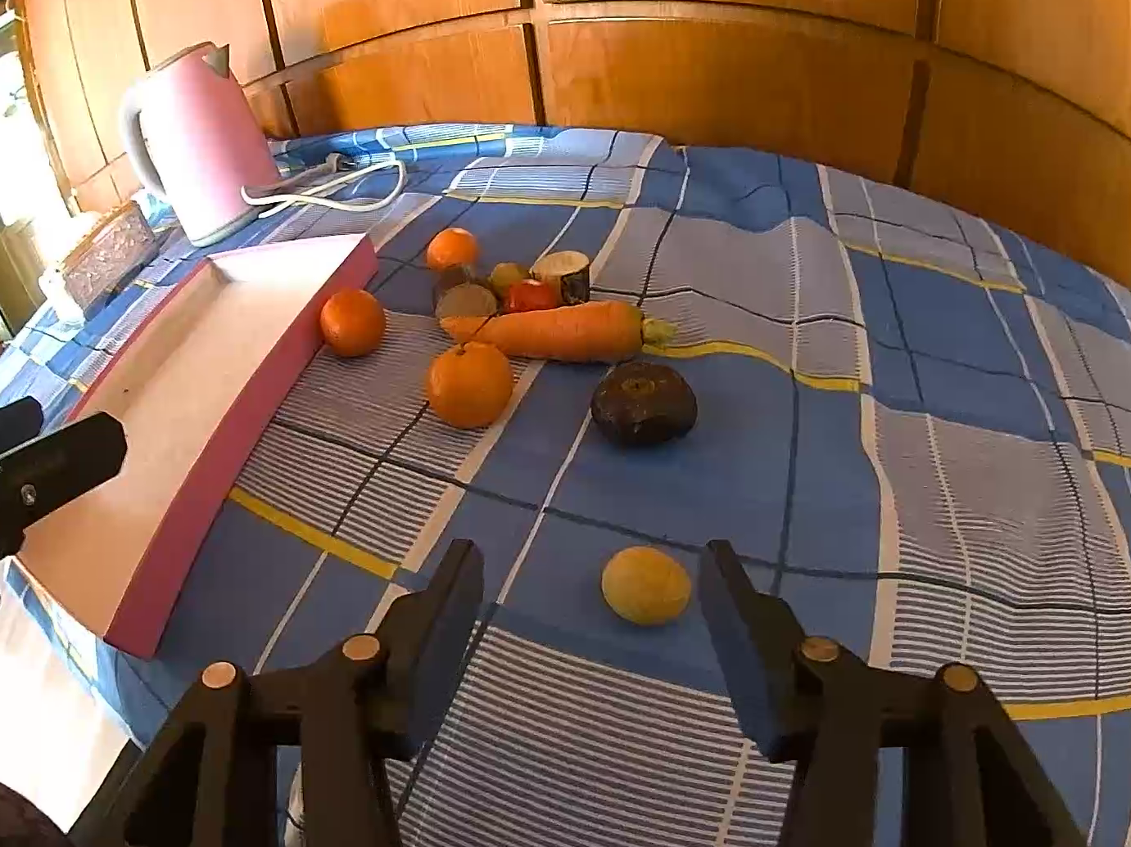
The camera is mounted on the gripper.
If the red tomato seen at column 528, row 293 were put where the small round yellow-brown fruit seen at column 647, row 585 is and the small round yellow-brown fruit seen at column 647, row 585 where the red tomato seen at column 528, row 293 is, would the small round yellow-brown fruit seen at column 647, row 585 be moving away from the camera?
yes
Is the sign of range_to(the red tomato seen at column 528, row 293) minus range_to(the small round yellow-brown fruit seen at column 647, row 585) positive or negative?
positive
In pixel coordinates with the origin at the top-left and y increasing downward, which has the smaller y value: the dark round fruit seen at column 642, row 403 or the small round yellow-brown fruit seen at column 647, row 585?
the dark round fruit
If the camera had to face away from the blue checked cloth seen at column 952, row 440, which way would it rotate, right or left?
left
